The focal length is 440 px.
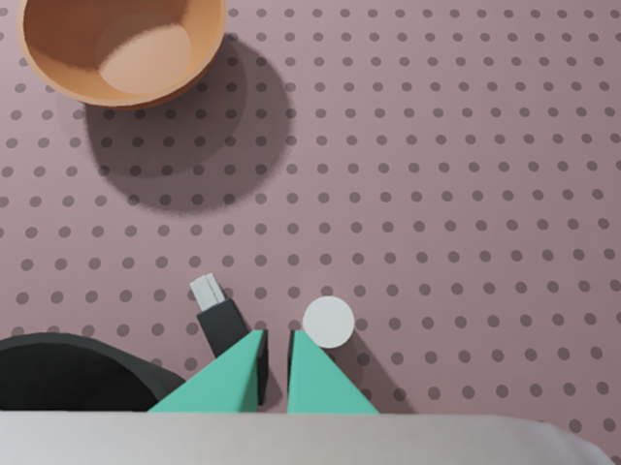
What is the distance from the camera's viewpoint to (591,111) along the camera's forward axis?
0.252m

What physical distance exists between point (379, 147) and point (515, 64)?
0.099 metres

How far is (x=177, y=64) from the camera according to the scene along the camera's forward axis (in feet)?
0.808

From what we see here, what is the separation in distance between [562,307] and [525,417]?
5.8cm

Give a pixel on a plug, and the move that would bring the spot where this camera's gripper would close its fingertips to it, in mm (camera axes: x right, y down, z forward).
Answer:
[217,316], offset (-34, 4, 75)

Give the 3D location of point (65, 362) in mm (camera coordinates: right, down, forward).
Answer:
(-87, 46, 156)

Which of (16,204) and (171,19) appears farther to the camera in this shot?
(171,19)

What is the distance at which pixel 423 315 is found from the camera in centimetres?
22.0

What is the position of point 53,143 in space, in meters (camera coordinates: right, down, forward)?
(-0.138, -0.048, 0.236)

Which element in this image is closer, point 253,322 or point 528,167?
point 253,322

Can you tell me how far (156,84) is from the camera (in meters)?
0.243

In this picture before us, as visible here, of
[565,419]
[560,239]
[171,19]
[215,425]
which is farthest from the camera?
[171,19]

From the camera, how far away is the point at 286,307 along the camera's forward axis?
219 millimetres

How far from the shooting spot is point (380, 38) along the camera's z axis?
26.0 cm

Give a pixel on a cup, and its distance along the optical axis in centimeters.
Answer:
(78, 376), 17.6 centimeters

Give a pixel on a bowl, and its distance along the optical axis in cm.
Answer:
(120,47), 24.8 cm

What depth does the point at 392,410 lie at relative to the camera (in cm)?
20.9

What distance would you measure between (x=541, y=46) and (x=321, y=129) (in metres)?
0.144

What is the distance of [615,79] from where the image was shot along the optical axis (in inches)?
10.17

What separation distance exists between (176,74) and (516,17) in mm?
206

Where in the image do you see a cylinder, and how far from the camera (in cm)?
(328, 322), 18.8 cm
